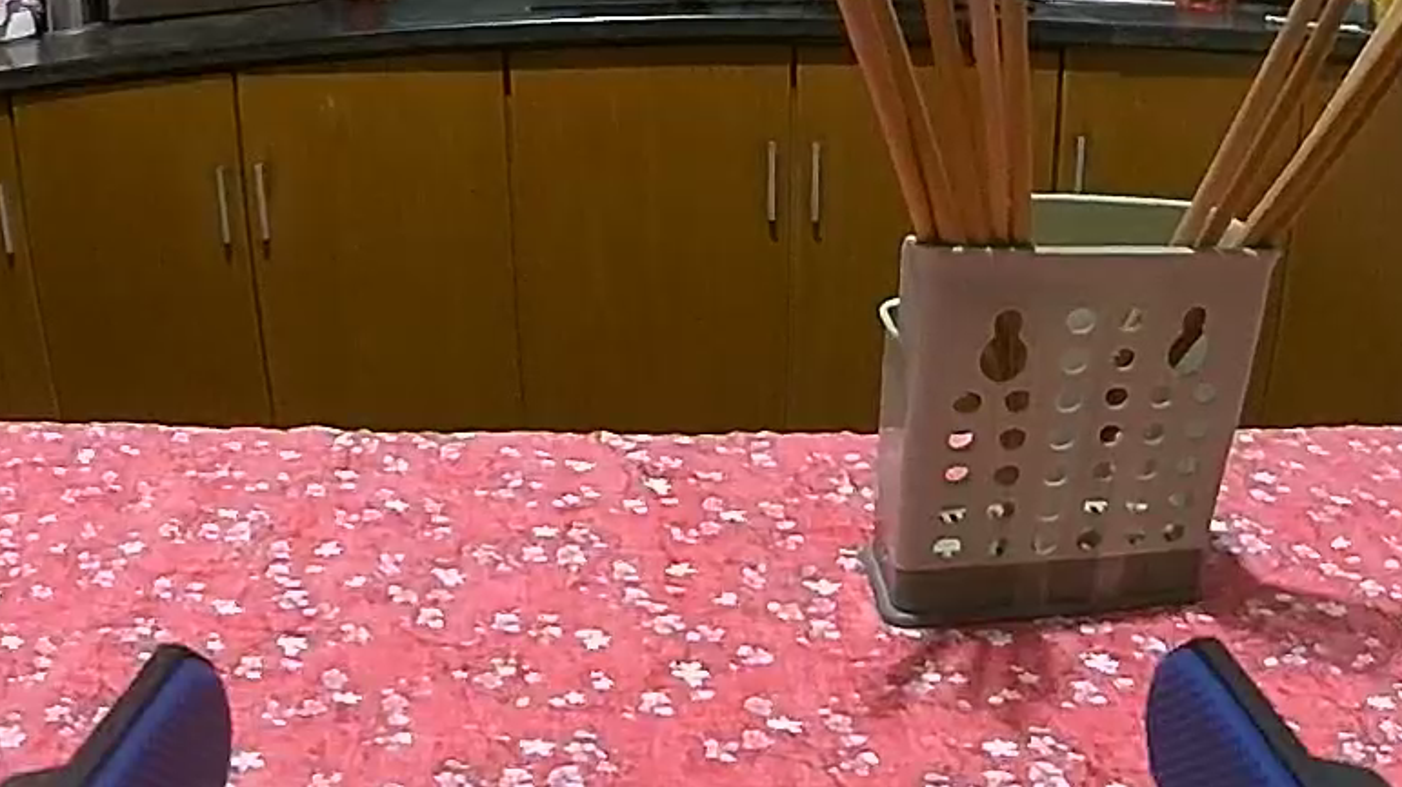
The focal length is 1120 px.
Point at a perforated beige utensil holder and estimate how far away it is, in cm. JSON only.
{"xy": [1064, 388], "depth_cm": 36.2}
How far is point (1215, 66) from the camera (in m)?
1.476
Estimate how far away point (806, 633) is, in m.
0.393
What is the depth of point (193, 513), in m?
0.464
